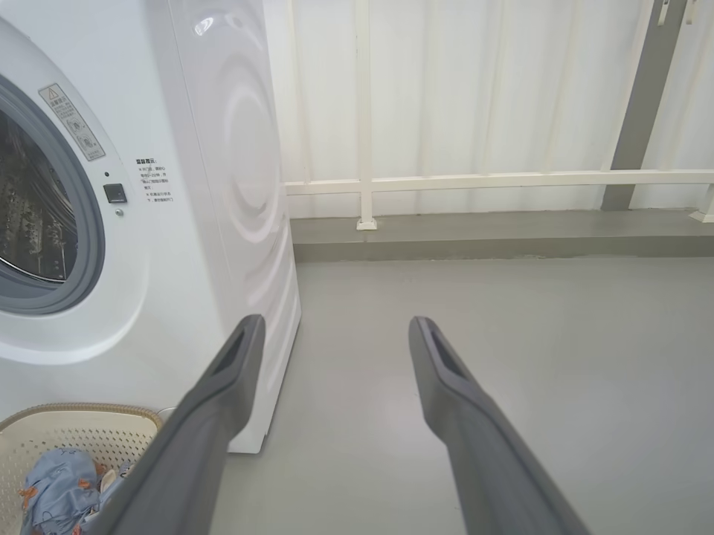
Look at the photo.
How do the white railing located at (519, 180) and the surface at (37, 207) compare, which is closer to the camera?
the surface at (37, 207)
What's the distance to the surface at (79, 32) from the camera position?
11.3 in
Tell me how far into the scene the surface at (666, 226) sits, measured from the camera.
45.5 in
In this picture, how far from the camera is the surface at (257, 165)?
22.7 in
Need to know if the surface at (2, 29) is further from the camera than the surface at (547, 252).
no
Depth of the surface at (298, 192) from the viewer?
46.9 in
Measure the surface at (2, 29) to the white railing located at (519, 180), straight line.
47.1 in
